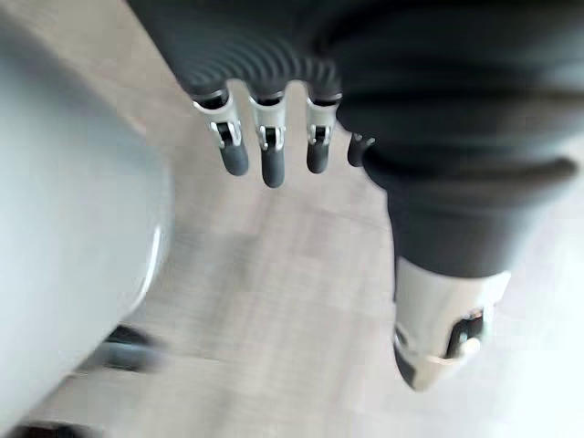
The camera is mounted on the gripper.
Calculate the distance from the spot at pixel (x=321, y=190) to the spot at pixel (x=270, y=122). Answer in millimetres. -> ~525 mm
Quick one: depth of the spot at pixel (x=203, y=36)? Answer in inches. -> I'd estimate 2.7 in.
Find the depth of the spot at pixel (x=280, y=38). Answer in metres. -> Roughly 0.061 m from the viewpoint.
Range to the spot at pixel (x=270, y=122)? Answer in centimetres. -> The depth is 16.8 cm.
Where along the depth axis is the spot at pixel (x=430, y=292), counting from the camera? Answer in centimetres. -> Estimated at 7.6 cm.
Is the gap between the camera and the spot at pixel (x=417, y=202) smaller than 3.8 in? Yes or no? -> yes
